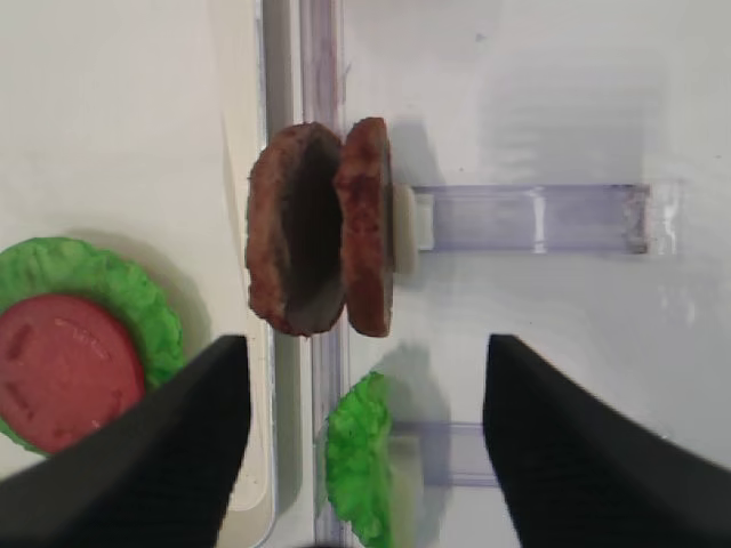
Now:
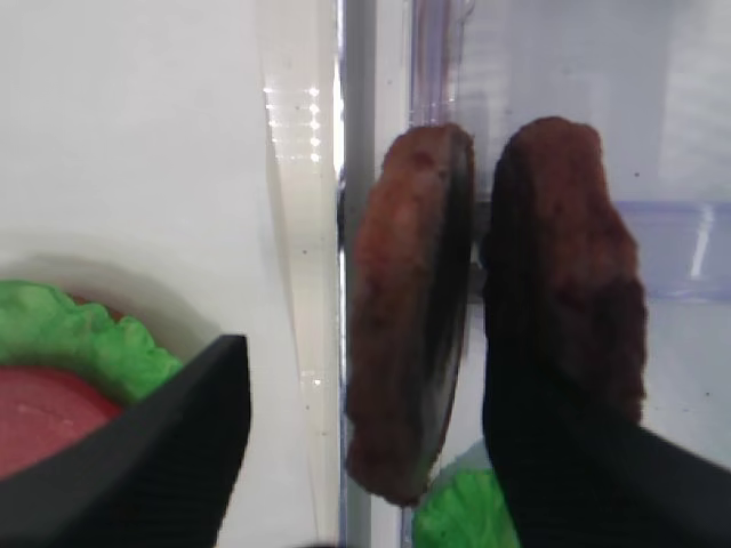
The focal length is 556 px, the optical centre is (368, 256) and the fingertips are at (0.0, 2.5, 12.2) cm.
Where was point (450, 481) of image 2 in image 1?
[353, 388]
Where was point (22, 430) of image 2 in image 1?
[57, 338]
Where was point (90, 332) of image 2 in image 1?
[105, 270]
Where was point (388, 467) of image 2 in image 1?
[267, 293]
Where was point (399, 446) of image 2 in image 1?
[271, 279]
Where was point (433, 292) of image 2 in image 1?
[291, 199]
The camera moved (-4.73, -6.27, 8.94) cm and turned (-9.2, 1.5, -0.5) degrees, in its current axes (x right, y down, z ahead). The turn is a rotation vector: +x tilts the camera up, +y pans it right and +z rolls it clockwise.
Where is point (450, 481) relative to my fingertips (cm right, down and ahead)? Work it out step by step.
Match in image 1: (353, 388)
Lens distortion: small
Without the rotation = (353, 388) rotated by (9.2, -1.5, 0.5) degrees = (338, 296)
Disparity in y = 296 - 481 = -185 px
Pixels from centre = 296 - 256 = 40 px
Depth = (focal length · move down - pixels from centre · move ahead) / disparity = (556 · (-6.27) - 40 · 8.94) / (-185) = (-3486.12 - 357.6) / (-185) = -3843.72 / (-185) = 20.8 cm
Right of the camera = (x - centre x) · depth / focal length = (450 - 368) · 20.8 / 556 = 3.1 cm
Down from the camera = (y - centre y) · depth / focal length = (481 - 256) · 20.8 / 556 = 8.4 cm
From the fingertips = (right, down, depth) - fingertips = (3.1, 8.4, 20.8) - (0.0, 2.5, 12.2) = (3.1, 5.9, 8.6) cm
Is that point where the fingertips would close? no
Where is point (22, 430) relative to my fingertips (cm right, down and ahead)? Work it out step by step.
Match in image 1: (57, 338)
Lens distortion: small
Without the rotation = (57, 338) rotated by (9.2, -1.5, 0.5) degrees = (41, 246)
Disparity in y = 246 - 430 = -184 px
Pixels from centre = 246 - 256 = -10 px
Depth = (focal length · move down - pixels from centre · move ahead) / disparity = (556 · (-6.27) - (-10) · 8.94) / (-184) = (-3486.12 - (-89.4)) / (-184) = -3396.72 / (-184) = 18.5 cm
Right of the camera = (x - centre x) · depth / focal length = (22 - 368) · 18.5 / 556 = -11.5 cm
Down from the camera = (y - centre y) · depth / focal length = (430 - 256) · 18.5 / 556 = 5.8 cm
From the fingertips = (right, down, depth) - fingertips = (-11.5, 5.8, 18.5) - (0.0, 2.5, 12.2) = (-11.5, 3.3, 6.3) cm
Is that point where the fingertips would close? no
